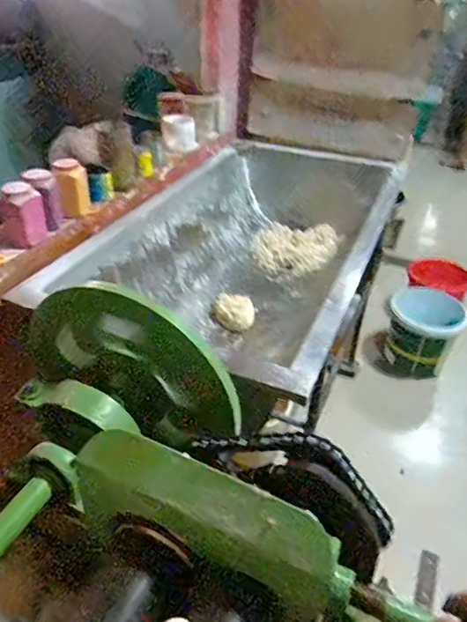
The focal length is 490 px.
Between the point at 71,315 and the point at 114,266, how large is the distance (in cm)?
50.4

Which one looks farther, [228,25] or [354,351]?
[354,351]

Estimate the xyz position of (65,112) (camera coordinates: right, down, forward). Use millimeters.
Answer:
(-688, -814, 2017)

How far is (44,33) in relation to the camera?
205.3cm

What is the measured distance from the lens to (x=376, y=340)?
2226mm

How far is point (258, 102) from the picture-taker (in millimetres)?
1972

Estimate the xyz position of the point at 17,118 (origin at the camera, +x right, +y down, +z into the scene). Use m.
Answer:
(-0.899, -0.800, 2.047)

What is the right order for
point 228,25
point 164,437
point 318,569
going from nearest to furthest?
point 318,569
point 164,437
point 228,25

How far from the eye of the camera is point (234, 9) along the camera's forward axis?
178.0 cm

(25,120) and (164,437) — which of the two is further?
(25,120)

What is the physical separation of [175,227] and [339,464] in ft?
3.847

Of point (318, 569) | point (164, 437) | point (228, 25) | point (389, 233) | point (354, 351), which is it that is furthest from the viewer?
point (354, 351)

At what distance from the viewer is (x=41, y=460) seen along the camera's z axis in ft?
2.502

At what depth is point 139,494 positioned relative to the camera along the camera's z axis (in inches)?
24.06

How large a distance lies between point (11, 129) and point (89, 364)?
1.555 m

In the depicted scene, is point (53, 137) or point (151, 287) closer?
point (151, 287)

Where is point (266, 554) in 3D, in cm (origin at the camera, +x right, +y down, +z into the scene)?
(3.8, 27.9, 56.5)

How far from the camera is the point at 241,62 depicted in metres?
1.908

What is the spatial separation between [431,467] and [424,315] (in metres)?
0.636

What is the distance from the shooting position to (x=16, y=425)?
91.2 cm

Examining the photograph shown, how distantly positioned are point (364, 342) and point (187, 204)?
1.034m

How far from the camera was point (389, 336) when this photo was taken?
2.206 m

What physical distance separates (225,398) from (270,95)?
1.432 metres
